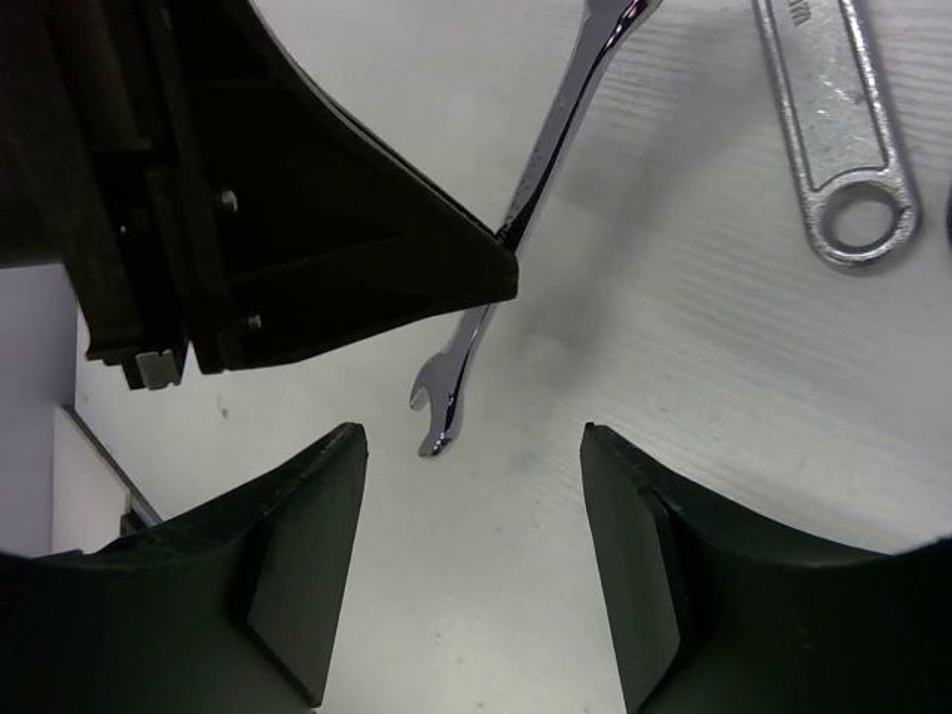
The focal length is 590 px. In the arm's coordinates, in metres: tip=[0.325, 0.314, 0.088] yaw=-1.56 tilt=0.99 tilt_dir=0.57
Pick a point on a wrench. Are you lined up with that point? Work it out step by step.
Wrench: at (848, 162)
Going straight down, the gripper lands at: (616, 398)
Gap right in the picture ≈ 0.071 m
Gap up in the picture ≈ 0.070 m
Picture right, in the arm's axes = (cos(yaw), sin(yaw)) = (cos(-1.56), sin(-1.56)) = (0.011, -1.000)
Picture up, in the arm's axes = (-sin(yaw), cos(yaw)) = (1.000, 0.011)
Move = gap right * picture right + gap up * picture up = 0.071 * (0.011, -1.000) + 0.070 * (1.000, 0.011) = (0.071, -0.070) m
Target = tip + move = (0.325, 0.314) + (0.071, -0.070) = (0.396, 0.244) m
Distance to move = sqrt(0.071^2 + (-0.070)^2) = 0.100 m
Lined up (within 0.02 m)? 0.100 >= 0.02, so no
